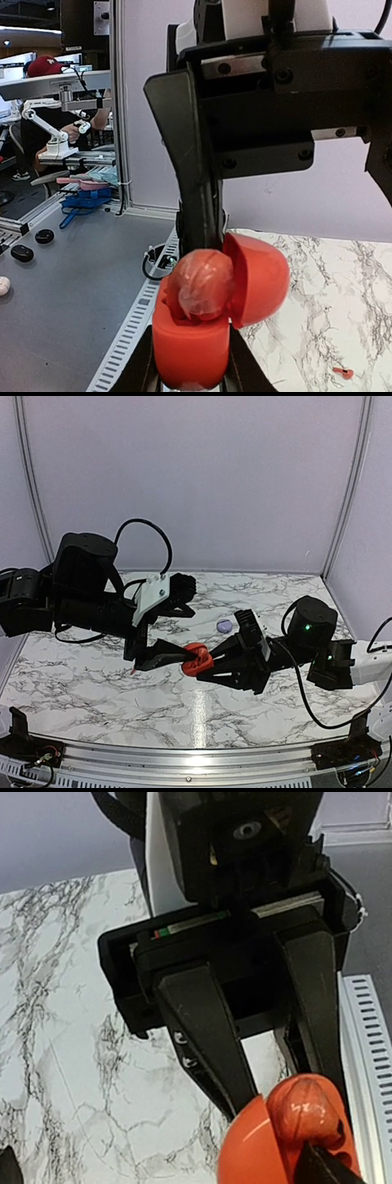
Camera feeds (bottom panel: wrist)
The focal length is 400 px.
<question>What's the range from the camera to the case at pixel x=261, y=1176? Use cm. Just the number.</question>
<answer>8.2</answer>
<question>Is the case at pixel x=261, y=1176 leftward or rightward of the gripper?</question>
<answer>right</answer>
